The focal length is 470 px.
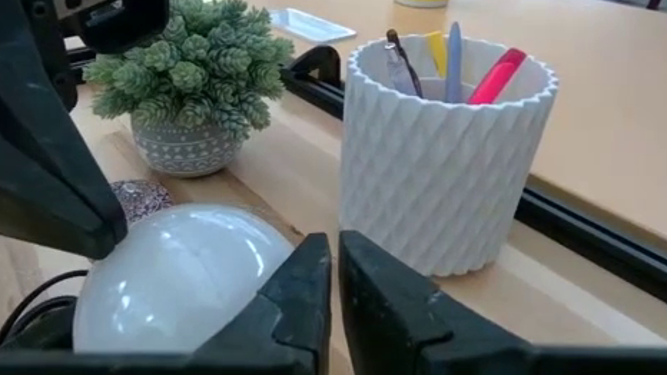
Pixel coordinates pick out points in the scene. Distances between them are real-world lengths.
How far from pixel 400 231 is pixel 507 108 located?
8.9cm

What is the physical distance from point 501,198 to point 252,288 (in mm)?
198

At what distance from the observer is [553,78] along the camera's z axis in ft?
0.854

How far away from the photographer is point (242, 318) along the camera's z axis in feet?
0.223

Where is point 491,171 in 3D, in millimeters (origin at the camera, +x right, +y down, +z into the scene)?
(81, -9, 253)

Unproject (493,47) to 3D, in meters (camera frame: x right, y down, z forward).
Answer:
(0.098, -0.086, 0.300)

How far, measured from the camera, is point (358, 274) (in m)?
0.090

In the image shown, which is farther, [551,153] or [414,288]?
[551,153]

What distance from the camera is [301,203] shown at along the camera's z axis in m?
0.352

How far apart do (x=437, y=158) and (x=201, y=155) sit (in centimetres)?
18.4

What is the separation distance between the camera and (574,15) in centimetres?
86.9

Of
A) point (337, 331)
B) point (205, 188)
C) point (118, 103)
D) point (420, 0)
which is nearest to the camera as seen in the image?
point (337, 331)

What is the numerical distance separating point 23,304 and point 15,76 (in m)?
0.196

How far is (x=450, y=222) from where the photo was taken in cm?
26.7

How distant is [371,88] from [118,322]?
18.1 centimetres

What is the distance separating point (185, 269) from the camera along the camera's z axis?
10.8 centimetres

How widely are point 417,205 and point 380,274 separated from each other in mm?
181

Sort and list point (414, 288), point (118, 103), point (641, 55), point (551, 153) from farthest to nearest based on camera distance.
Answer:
point (641, 55), point (551, 153), point (118, 103), point (414, 288)

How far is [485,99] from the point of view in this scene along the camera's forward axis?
10.84 inches

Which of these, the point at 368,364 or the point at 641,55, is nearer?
the point at 368,364

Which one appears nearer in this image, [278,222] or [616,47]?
[278,222]

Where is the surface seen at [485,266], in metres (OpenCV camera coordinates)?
(0.094, 0.049, 0.305)

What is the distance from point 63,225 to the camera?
3.98 inches
